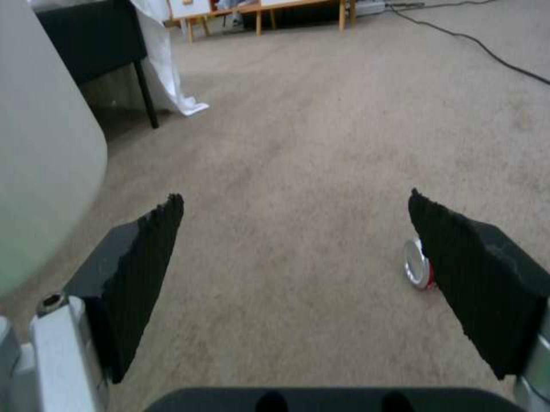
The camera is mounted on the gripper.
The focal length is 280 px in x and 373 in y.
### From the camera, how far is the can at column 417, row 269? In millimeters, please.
378 millimeters.

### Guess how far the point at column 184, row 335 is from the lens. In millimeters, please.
About 403 millimeters.

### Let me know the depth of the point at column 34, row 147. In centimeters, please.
It's roughly 19.9 centimeters from the lens.

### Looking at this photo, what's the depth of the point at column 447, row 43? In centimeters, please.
The point at column 447, row 43 sits about 122.6 centimeters away.

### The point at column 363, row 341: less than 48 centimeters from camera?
yes

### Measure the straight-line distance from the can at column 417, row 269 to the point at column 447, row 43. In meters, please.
Just about 1.187 meters.

